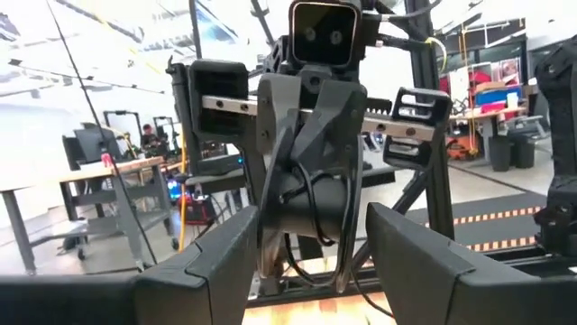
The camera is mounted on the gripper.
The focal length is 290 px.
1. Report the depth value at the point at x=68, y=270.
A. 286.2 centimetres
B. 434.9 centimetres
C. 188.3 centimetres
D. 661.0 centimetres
A
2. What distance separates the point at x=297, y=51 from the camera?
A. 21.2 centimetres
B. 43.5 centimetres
A
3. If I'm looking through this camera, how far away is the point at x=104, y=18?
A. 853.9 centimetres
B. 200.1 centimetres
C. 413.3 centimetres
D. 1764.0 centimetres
C
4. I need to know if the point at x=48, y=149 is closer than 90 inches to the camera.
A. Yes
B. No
B
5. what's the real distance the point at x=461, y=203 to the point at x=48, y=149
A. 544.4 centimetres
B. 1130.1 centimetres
A
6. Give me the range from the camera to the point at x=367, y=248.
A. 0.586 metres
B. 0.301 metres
A
